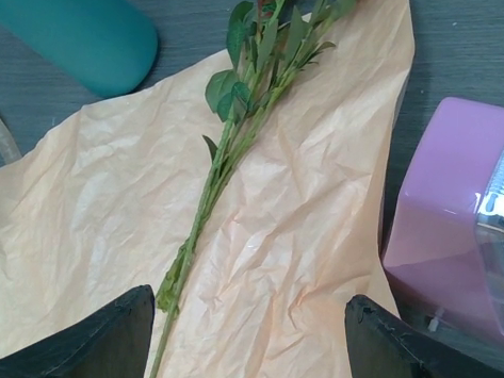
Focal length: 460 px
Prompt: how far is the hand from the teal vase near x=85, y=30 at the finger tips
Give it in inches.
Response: The fingertips are 14.9 in from the teal vase near x=85, y=30.

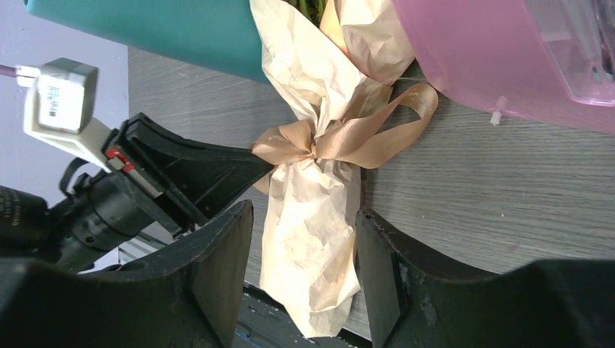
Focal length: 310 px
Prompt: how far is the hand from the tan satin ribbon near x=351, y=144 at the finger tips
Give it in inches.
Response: The fingertips are 3.1 in from the tan satin ribbon near x=351, y=144.

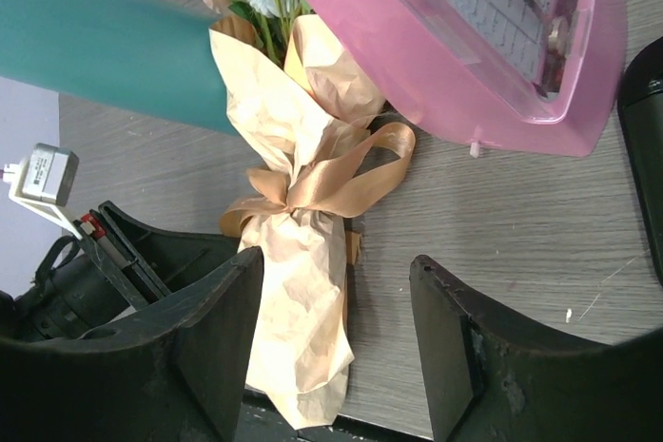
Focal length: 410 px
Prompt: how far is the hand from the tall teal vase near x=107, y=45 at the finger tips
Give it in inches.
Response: The fingertips are 9.1 in from the tall teal vase near x=107, y=45.

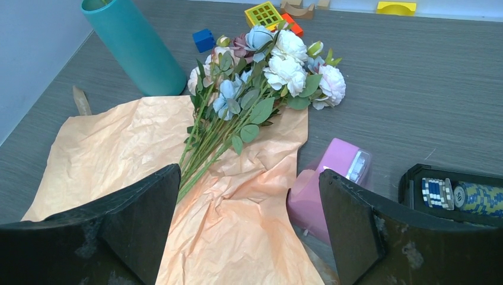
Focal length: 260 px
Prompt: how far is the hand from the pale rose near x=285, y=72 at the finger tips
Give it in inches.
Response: The fingertips are 11.6 in from the pale rose near x=285, y=72.

